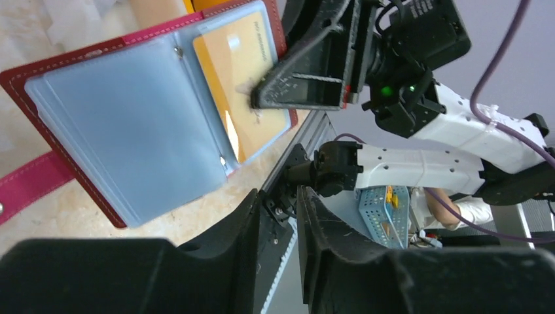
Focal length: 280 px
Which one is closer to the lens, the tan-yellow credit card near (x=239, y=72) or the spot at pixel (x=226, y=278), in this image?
the spot at pixel (x=226, y=278)
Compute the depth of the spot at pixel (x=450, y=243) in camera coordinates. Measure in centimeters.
about 362.1 centimeters
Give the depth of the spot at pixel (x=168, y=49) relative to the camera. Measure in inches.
about 5.8 inches
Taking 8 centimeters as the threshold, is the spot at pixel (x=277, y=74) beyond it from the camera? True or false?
true
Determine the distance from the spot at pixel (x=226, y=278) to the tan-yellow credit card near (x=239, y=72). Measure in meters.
about 0.143 meters
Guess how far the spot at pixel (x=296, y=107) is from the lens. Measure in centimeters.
about 21.1 centimeters
